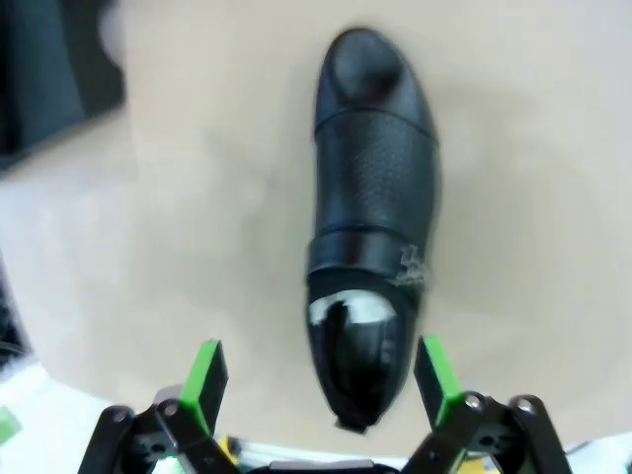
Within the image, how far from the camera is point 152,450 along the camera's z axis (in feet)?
0.28

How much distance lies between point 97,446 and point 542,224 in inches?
11.57

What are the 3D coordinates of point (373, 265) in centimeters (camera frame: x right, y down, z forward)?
(3.2, 1.2, 19.5)

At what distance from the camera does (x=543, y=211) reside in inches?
9.23

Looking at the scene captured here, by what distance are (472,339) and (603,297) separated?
12.7 cm

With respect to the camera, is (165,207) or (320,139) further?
(165,207)

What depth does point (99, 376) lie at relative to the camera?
0.47m

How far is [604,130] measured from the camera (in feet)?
0.66

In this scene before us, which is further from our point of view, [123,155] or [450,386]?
[123,155]

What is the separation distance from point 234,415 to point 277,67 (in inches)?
14.90

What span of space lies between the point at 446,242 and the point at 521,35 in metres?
0.17

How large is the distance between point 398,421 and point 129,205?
0.36 m

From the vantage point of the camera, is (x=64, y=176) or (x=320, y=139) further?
(x=64, y=176)

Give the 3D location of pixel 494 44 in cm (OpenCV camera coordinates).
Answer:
(13.0, -14.5, 21.0)

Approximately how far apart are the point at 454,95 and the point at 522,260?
0.14m

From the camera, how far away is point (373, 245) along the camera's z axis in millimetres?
198

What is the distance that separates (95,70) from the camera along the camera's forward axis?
0.27 meters

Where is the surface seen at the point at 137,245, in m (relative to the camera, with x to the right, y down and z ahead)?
(-0.196, 0.002, 0.360)

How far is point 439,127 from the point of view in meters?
0.24

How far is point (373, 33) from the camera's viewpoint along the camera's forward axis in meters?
0.21

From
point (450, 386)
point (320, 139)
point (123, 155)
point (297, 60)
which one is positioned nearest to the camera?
point (450, 386)

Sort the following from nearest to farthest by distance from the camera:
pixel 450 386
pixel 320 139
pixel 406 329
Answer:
pixel 450 386, pixel 406 329, pixel 320 139

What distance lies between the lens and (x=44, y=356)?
1.741 ft
